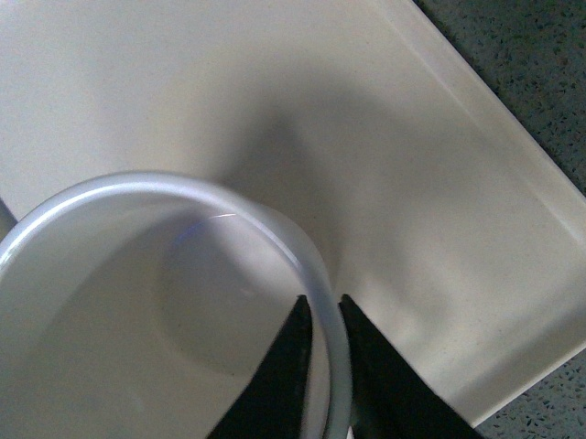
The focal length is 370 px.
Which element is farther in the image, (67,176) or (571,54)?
(67,176)

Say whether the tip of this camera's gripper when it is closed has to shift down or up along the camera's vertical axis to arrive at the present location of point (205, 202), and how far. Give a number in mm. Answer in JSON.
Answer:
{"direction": "up", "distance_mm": 27}

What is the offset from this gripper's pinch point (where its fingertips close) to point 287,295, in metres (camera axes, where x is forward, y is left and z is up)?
(0.067, 0.010, -0.011)

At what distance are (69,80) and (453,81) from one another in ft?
0.613

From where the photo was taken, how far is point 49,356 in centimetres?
10.8

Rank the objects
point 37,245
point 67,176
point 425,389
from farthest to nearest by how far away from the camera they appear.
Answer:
point 67,176
point 37,245
point 425,389

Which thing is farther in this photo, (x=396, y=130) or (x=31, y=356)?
(x=396, y=130)

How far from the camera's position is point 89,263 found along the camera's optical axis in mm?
115

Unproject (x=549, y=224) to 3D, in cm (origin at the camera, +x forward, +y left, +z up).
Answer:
(15.9, -11.3, 0.0)

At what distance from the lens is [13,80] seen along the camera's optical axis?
18.5cm

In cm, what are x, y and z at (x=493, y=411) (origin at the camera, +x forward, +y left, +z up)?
(15.2, -8.4, -7.9)

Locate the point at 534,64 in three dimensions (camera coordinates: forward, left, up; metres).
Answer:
(0.160, -0.107, 0.071)

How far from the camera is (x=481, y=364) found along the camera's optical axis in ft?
0.524

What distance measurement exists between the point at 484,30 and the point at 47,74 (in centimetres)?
21.3

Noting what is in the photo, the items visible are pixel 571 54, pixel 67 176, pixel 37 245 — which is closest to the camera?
pixel 37 245

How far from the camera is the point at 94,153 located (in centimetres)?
18.0

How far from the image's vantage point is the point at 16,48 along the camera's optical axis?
0.186 m

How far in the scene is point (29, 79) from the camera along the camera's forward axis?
0.185m

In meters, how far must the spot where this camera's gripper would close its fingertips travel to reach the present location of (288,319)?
0.017

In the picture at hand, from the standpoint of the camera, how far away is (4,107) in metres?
0.186

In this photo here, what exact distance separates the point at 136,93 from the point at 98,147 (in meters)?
0.033

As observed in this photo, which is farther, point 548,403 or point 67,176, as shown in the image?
point 67,176

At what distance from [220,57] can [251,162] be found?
5.4cm

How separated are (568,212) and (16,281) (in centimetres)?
19.9

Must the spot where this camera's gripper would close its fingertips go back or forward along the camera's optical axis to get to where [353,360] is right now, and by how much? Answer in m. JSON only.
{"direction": "back", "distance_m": 0.021}

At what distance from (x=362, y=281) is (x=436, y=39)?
113 millimetres

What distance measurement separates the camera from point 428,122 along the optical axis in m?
0.165
